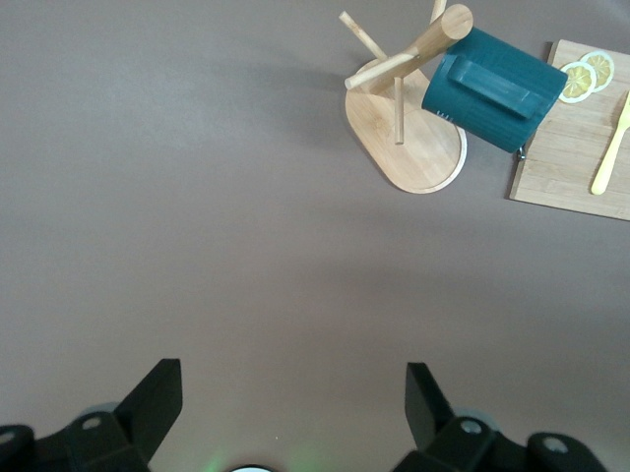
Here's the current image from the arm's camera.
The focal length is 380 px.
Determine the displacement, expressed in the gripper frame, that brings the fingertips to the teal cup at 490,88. right 0.146 metres, then up 0.169 metres, then forward 0.150 metres
